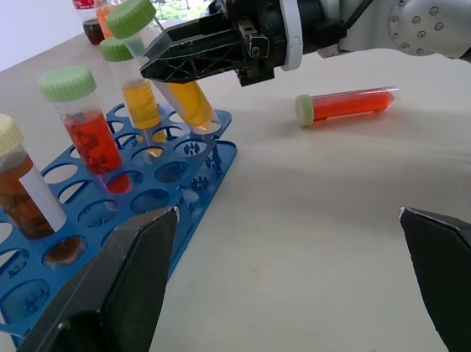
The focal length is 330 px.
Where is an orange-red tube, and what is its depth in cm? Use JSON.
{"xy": [347, 105], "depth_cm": 36.0}
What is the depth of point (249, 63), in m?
0.229
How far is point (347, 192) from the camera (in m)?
0.286
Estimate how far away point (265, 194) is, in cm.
29.7
